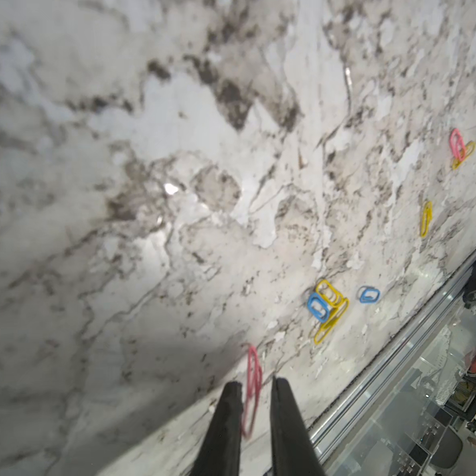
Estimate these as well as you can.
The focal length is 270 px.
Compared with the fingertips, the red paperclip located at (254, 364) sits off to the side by 0.002 metres to the right.
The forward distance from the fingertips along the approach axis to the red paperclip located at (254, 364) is 0.014 metres.
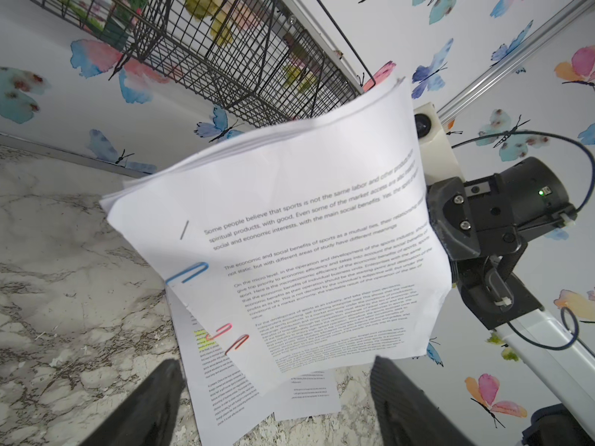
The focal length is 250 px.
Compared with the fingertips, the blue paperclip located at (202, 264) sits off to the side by 0.042 metres to the left.
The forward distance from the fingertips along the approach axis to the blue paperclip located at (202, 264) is 0.065 metres.
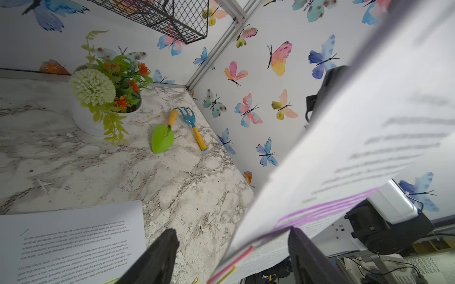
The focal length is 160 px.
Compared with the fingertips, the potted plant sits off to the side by 0.230 metres to the left.
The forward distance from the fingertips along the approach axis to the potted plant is 0.256 metres.
